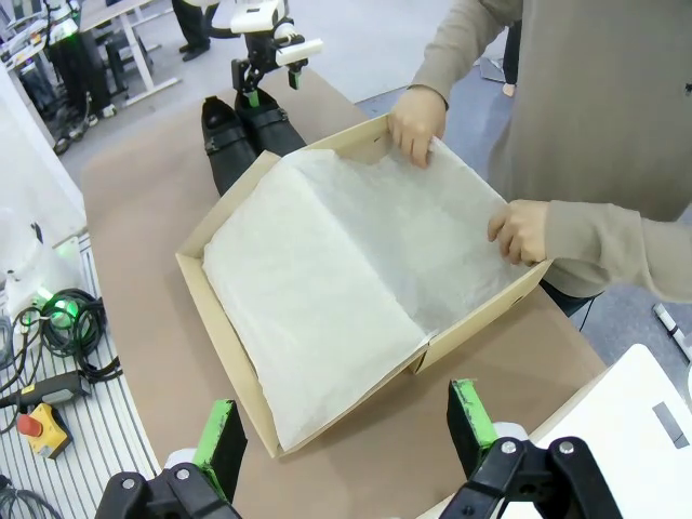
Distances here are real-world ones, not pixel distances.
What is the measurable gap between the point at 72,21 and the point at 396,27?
83.98 inches

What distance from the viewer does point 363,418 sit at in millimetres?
461

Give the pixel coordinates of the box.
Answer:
(486, 313)

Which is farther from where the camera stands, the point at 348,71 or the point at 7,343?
the point at 348,71

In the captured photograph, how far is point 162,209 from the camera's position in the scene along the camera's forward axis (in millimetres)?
706

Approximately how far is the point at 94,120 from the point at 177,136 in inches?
79.11

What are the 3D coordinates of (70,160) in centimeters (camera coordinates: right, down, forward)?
(-174.3, -71.9, 206.6)

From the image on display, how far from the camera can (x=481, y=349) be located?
0.473 m

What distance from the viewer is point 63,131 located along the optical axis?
6.939 ft

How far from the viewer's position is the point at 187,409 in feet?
1.646

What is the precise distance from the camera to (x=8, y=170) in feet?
3.458

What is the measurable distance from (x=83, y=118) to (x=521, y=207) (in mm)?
2754

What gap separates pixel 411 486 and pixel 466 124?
1786 millimetres

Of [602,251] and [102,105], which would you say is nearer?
[602,251]

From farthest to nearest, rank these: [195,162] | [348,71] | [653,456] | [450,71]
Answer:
1. [348,71]
2. [195,162]
3. [450,71]
4. [653,456]

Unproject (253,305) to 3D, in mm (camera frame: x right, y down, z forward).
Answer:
(-111, 43, 496)

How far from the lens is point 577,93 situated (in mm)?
358

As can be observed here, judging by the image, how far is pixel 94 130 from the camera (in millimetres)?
2180
